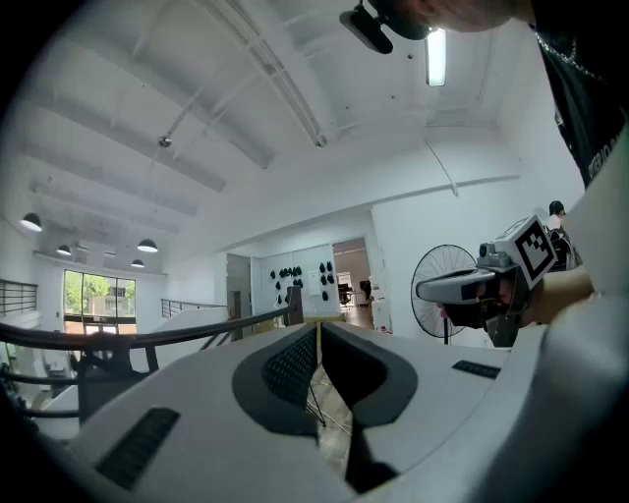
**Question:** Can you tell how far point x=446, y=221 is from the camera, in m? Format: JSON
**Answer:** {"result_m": 1.29}

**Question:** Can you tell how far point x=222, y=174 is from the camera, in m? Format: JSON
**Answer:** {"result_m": 2.76}

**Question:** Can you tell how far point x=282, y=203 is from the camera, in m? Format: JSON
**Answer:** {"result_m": 2.21}

